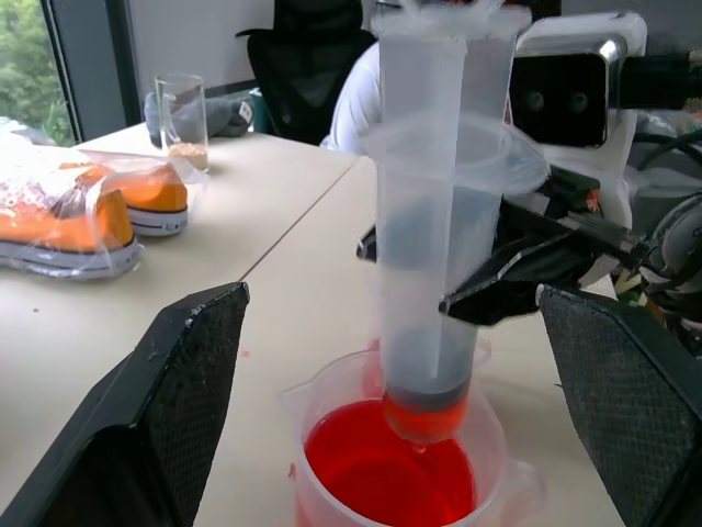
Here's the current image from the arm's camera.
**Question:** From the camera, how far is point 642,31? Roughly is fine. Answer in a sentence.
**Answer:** Along the camera's viewing axis, point 642,31 is 0.15 m out.

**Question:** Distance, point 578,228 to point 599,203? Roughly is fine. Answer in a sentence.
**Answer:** distance from point 578,228 to point 599,203 is roughly 0.04 m

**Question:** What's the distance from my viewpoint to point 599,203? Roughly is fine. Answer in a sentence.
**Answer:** Along the camera's viewing axis, point 599,203 is 0.18 m out.

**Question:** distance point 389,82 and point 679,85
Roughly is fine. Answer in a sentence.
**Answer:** The Euclidean distance from point 389,82 to point 679,85 measures 0.11 m.

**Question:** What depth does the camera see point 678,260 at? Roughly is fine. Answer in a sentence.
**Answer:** Point 678,260 has a depth from the camera of 0.27 m.

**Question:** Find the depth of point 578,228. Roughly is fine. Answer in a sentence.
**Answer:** By my estimate, point 578,228 is 0.15 m from the camera.

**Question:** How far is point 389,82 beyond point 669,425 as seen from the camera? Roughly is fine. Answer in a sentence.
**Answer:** The additional distance from the camera to point 389,82, beyond point 669,425, is 0.06 m.

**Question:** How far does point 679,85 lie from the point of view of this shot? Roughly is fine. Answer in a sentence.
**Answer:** The distance between the lens and point 679,85 is 0.15 m.

